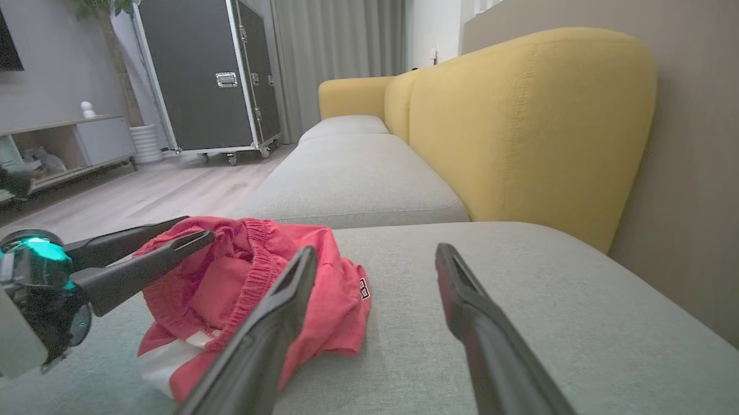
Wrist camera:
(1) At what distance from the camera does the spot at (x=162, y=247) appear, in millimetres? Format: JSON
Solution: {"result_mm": 198}
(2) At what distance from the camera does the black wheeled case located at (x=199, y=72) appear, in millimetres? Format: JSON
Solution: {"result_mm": 2355}
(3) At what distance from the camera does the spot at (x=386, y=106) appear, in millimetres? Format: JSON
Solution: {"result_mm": 2608}
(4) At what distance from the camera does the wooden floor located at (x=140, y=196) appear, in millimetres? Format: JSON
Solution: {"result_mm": 1952}
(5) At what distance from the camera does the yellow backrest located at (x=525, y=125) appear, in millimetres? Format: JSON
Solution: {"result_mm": 562}
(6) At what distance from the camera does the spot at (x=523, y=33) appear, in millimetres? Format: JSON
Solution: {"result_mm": 1059}
